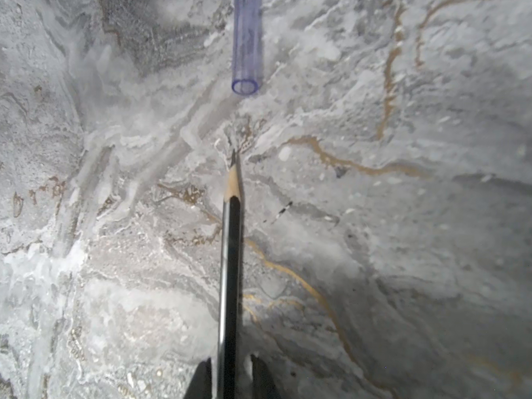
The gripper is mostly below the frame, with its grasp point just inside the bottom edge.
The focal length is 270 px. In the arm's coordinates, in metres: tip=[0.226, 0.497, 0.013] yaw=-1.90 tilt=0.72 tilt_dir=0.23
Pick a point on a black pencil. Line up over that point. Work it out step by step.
Black pencil: pixel (230, 261)
Going straight down, the gripper lands at: (237, 378)
Offset right in the picture: about -0.004 m
Offset up in the picture: about 0.039 m
Picture right, in the arm's axes = (cos(yaw), sin(yaw)) = (cos(-1.90), sin(-1.90)) = (-0.323, -0.946)
Picture up, in the arm's axes = (-sin(yaw), cos(yaw)) = (0.946, -0.323)
Move = offset right * picture right + offset up * picture up = -0.004 * (-0.323, -0.946) + 0.039 * (0.946, -0.323) = (0.038, -0.009) m
Goal = tip + move = (0.226, 0.497) + (0.038, -0.009) = (0.264, 0.488) m
Length of the move = sqrt(0.038^2 + (-0.009)^2) = 0.039 m
Lined up before moving (within 0.02 m)? 0.039 >= 0.02, so no
